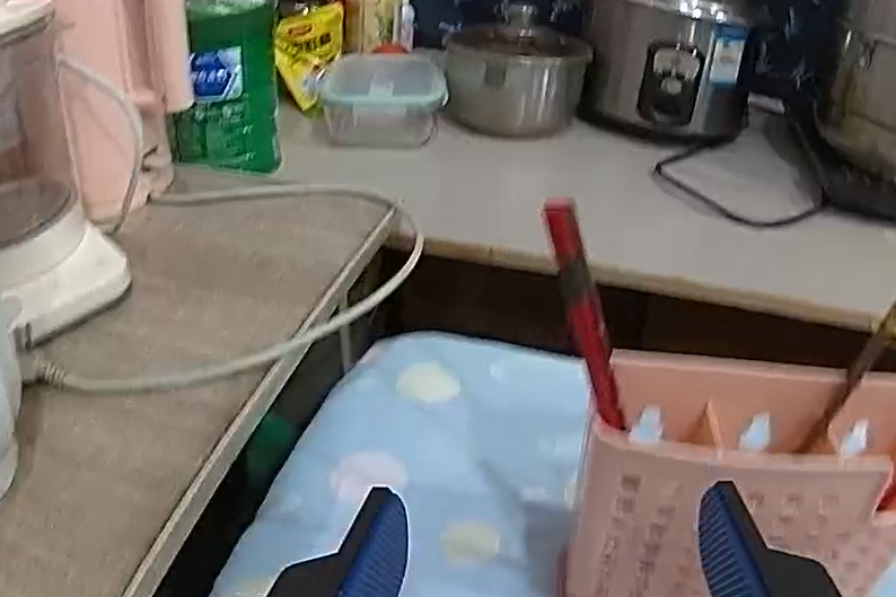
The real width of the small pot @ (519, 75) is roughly 168 millimetres.
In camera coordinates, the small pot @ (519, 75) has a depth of 782 millimetres.
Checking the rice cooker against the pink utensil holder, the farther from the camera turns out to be the rice cooker.
